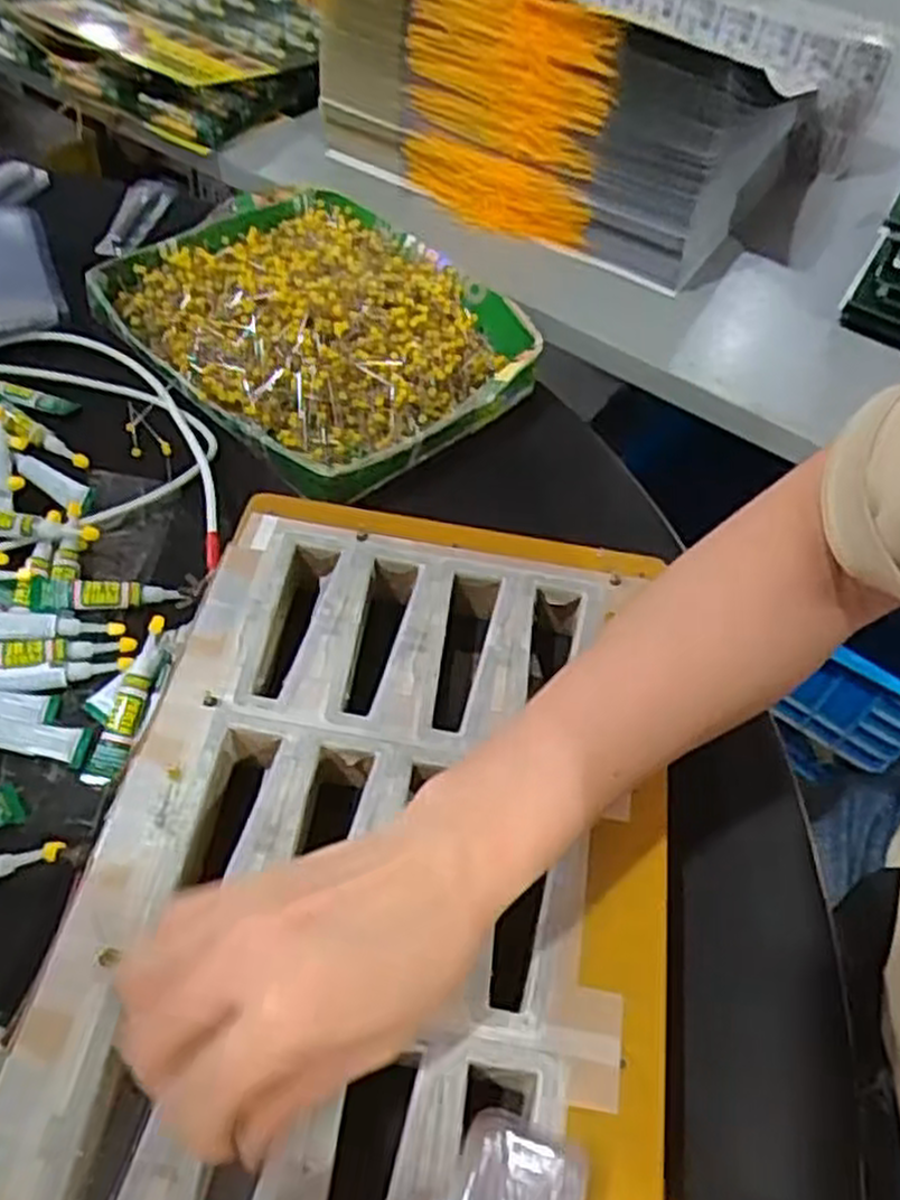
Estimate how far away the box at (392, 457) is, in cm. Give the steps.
Endpoints: (86, 274), (541, 351)
True size ≈ 31.3 cm
Size in pixels = √((541 − 86)² + (351 − 274)²) = 461 px
Focal length ≈ 900 px
Depth = focal length × true size ÷ size in pixels = 900 × 31.3 ÷ 461 = 61.1 cm
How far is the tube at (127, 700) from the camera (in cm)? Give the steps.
Endpoints: (160, 615), (94, 786)
True size ≈ 8.7 cm
Size in pixels = √((160 − 94)² + (786 − 615)²) = 183 px
Depth = focal length × true size ÷ size in pixels = 900 × 8.7 ÷ 183 = 42.8 cm
